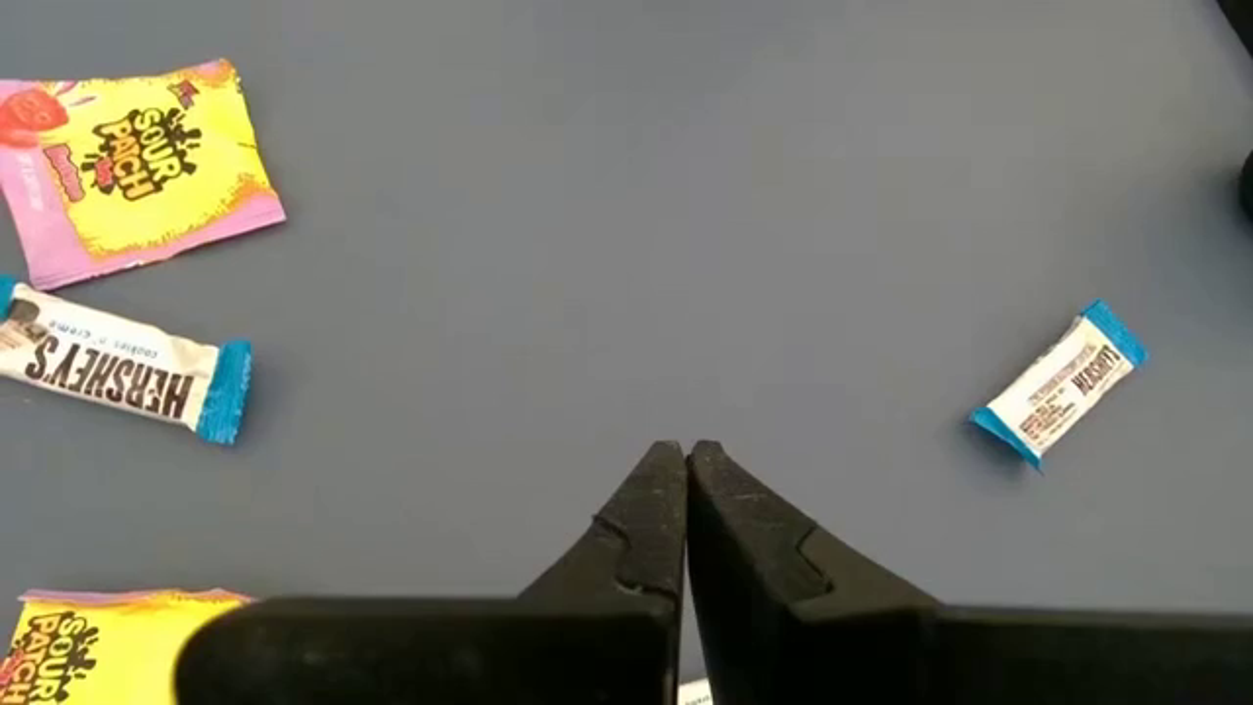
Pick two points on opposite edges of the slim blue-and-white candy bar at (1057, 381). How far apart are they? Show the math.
True size ≈ 2.7 cm
Edges: (1036, 360), (1086, 410)
Apparent size = sqrt((1086 - 1036)^2 + (410 - 360)^2) = 71 px
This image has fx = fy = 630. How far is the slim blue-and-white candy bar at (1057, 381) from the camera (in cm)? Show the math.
Depth = focal length * true size / apparent size = 630 * 2.7 / 71 = 24.0 cm
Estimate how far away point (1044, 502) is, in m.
0.248
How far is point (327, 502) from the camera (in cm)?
20.5
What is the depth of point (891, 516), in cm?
23.6
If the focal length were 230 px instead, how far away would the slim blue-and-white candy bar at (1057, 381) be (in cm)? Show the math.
Depth = focal length * true size / apparent size = 230 * 2.7 / 71 = 8.7 cm
